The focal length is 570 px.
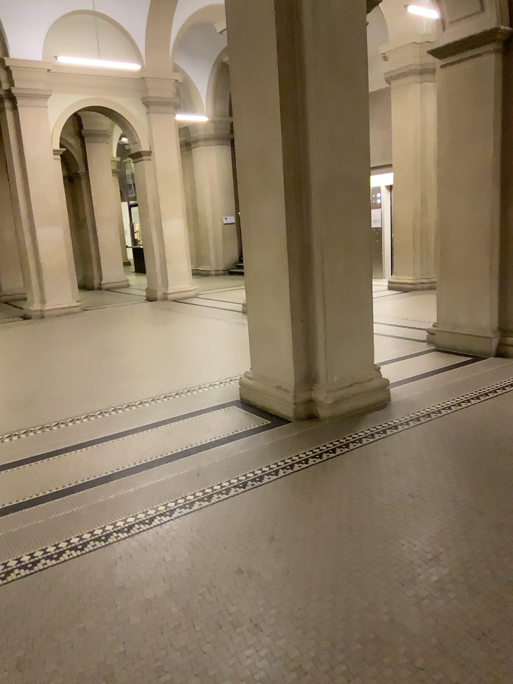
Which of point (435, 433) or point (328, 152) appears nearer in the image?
point (435, 433)

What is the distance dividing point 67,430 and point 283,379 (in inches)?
71.2

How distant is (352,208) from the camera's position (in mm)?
4414

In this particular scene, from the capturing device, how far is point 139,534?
2.97 metres

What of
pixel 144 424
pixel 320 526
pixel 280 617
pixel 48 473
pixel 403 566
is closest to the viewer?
pixel 280 617

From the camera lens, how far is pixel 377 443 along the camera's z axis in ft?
12.9

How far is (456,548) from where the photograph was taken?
266 centimetres

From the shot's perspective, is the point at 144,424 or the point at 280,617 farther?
the point at 144,424

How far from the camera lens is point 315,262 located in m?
4.42

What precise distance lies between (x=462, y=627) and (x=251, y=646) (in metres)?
0.81

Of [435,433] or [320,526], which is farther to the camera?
[435,433]

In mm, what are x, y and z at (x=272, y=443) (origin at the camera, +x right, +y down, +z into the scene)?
(124, 786, 4098)

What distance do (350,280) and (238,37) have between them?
201 cm

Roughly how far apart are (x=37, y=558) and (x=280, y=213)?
2918mm

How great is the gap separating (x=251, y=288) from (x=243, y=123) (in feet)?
4.30

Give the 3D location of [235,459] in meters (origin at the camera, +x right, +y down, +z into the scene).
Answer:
(-0.14, 0.85, 3.86)

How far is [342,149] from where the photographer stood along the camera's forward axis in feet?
14.1

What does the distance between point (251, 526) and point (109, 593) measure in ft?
2.63

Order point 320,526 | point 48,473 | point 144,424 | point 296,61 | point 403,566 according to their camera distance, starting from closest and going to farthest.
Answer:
point 403,566 < point 320,526 < point 48,473 < point 296,61 < point 144,424

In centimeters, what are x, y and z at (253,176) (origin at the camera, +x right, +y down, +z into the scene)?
(-1, -124, 446)

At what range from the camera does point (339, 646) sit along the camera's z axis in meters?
2.10

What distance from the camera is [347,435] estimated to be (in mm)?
4125

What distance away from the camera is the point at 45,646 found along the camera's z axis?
2.20 metres
